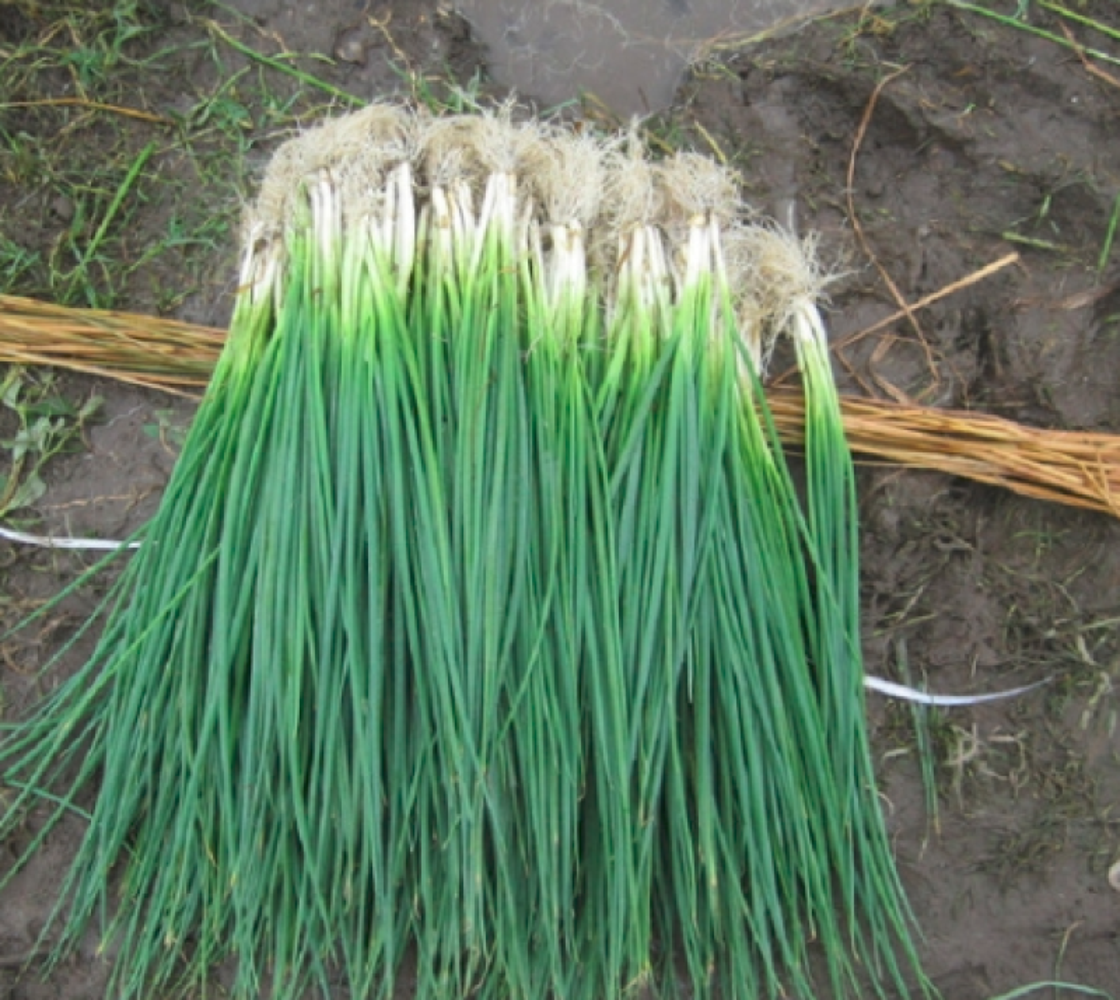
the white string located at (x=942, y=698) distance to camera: 110.5 cm
